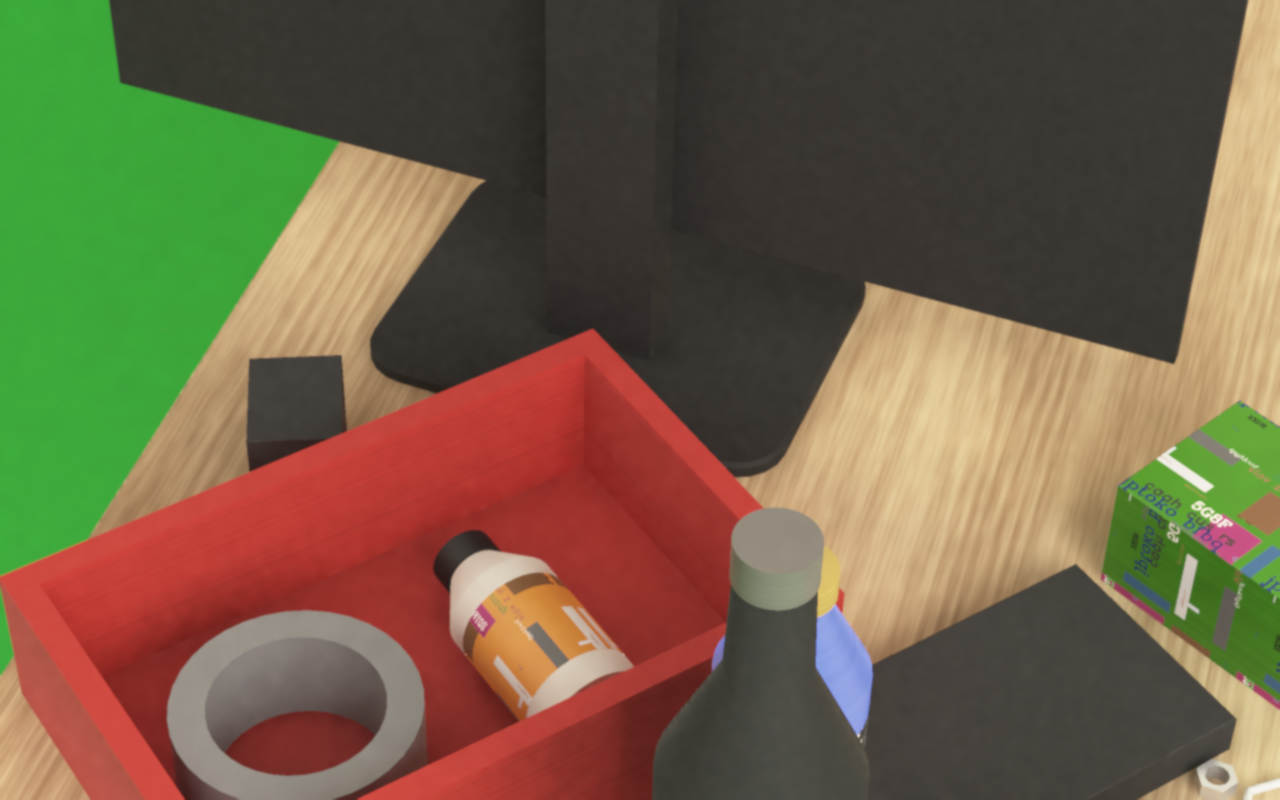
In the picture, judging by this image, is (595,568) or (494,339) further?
(494,339)

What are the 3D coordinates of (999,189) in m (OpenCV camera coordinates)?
(0.164, -0.096, 1.286)

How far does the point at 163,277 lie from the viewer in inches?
108.00

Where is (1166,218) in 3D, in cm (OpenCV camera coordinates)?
(23.5, -8.1, 126.1)

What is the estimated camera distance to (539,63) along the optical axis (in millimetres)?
1342

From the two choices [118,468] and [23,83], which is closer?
[118,468]

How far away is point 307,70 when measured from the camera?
4.600ft

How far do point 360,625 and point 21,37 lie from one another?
1955 mm

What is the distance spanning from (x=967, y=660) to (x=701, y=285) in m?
0.289

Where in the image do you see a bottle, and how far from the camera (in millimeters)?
(522, 626), 1214 millimeters

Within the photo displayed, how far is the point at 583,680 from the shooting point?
3.904 feet

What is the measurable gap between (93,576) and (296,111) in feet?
1.019

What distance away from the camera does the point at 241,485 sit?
4.082 ft

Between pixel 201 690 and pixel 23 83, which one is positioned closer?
pixel 201 690

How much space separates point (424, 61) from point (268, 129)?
5.175 ft

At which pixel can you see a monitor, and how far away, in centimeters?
(748, 150), 132.8 centimeters

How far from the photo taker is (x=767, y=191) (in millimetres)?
1340

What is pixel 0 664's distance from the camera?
2.376m

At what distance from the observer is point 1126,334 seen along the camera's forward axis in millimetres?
1313
